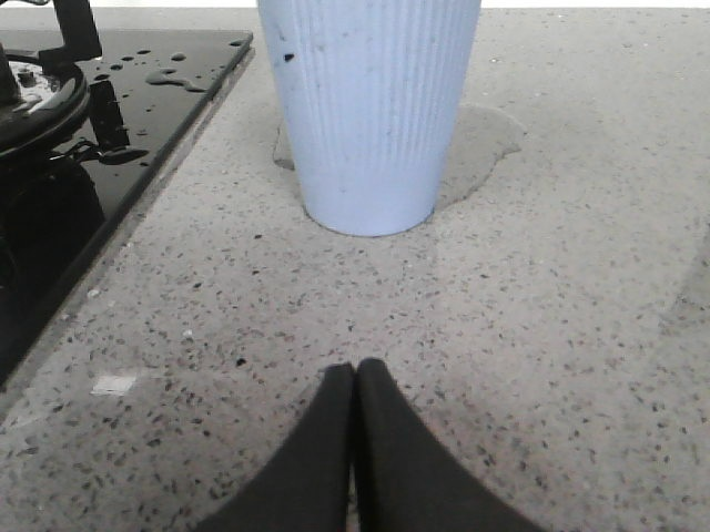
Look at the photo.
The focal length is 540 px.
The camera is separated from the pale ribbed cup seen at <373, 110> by 17.9 cm.
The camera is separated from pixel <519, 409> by 14.9 cm.
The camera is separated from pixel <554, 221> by 22.2 cm.
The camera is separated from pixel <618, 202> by 23.2 cm.
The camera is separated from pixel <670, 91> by 33.4 cm.
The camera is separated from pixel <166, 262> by 20.3 cm.
